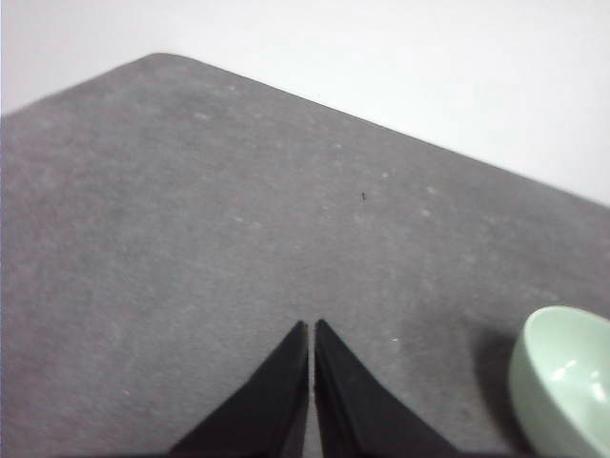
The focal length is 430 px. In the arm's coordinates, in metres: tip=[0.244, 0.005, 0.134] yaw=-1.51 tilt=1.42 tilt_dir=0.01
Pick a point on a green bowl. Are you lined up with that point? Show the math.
Green bowl: at (564, 380)
Spot straight below the gripper: below the picture
Gap right in the picture ≈ 0.218 m
Gap up in the picture ≈ 0.124 m
Picture right, in the arm's axes = (cos(yaw), sin(yaw)) = (cos(-1.51), sin(-1.51)) = (0.061, -0.998)
Picture up, in the arm's axes = (-sin(yaw), cos(yaw)) = (0.998, 0.061)
Move = gap right * picture right + gap up * picture up = 0.218 * (0.061, -0.998) + 0.124 * (0.998, 0.061) = (0.137, -0.210) m
Target = tip + move = (0.244, 0.005) + (0.137, -0.210) = (0.381, -0.205) m
Distance to move = sqrt(0.137^2 + (-0.210)^2) = 0.251 m
Lined up (within 0.02 m)? 0.251 >= 0.02, so no
